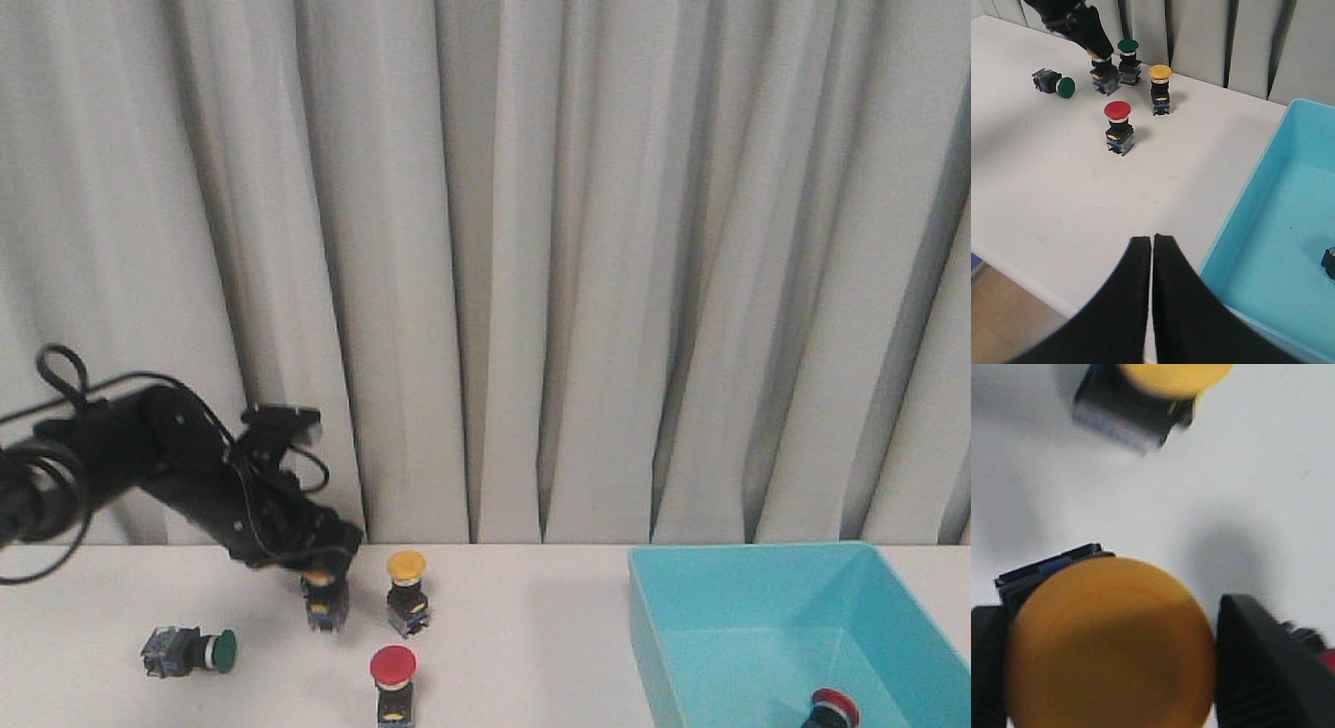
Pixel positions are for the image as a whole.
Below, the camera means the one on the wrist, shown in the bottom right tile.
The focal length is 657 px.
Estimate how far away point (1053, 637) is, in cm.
10.6
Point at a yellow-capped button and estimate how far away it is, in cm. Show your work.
Position in the image: (1107, 668)
Edges: (1004, 671), (1213, 657)
Size in pixels = sqrt((1213 - 1004)**2 + (671 - 657)**2) = 209 px
Real size ~ 3.5 cm
Depth = focal length * real size / size in pixels = 657 * 3.5 / 209 = 11.0 cm
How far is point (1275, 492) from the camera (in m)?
0.280
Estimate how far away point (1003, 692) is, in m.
0.107
